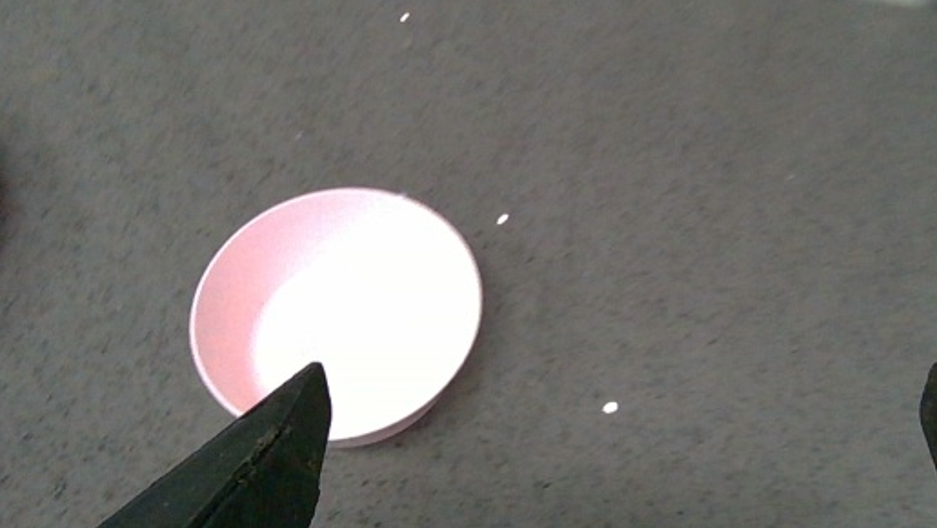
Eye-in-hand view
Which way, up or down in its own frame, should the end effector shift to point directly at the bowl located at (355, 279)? down
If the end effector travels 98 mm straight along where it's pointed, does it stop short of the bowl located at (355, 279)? yes
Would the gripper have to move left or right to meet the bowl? left
